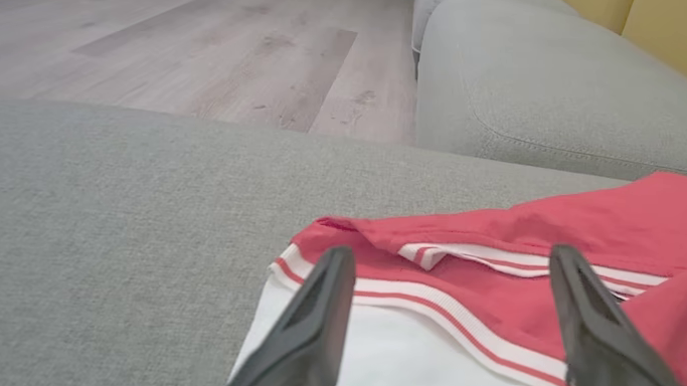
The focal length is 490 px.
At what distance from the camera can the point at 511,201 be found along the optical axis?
1.047 ft

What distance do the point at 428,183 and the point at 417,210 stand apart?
0.150 feet

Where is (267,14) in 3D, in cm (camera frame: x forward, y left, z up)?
(230.3, 31.8, 77.6)

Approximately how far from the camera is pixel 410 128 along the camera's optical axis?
1.399 meters

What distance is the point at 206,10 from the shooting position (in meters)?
2.217

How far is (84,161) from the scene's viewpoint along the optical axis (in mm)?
327

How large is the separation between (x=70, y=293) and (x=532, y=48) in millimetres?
811

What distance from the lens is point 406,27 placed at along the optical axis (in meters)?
2.533

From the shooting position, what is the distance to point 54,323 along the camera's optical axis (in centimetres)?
20.6

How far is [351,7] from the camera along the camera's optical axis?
272.5 cm

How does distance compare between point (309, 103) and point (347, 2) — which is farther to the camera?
point (347, 2)

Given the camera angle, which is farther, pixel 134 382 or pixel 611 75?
pixel 611 75

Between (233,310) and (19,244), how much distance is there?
0.350 feet

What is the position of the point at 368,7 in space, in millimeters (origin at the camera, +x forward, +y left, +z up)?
(2795, -148, 1019)

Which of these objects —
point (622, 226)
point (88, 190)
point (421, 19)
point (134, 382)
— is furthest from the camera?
point (421, 19)

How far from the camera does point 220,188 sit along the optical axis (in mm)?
303

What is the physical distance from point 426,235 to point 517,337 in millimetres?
65

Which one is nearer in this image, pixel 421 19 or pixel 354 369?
pixel 354 369

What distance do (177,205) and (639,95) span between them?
2.179 feet

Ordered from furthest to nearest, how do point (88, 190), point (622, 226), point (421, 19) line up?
point (421, 19) > point (88, 190) > point (622, 226)

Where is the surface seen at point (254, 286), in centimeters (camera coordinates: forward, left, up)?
(22.7, 3.8, -4.2)

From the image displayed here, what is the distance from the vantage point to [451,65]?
2.787 ft

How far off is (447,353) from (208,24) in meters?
2.042
